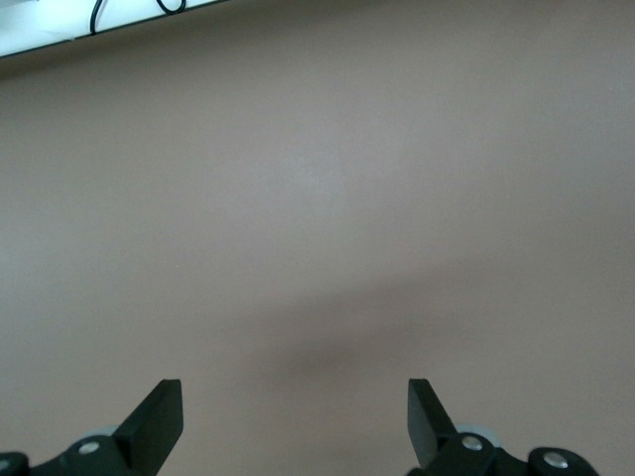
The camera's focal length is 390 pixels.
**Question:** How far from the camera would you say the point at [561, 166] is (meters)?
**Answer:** The camera is 0.530 m from the point at [561, 166].

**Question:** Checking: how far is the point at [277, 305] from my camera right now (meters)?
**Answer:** It's 0.557 m away.

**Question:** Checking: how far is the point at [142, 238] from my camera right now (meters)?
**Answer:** Somewhere near 0.562 m.

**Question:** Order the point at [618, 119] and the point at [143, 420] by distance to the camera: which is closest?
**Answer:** Closer: the point at [143, 420]

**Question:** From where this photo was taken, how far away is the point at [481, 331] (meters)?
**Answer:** The depth is 0.545 m.

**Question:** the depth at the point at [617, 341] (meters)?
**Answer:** That's 0.537 m.

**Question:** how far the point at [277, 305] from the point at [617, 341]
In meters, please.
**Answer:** I'd say 0.484 m.

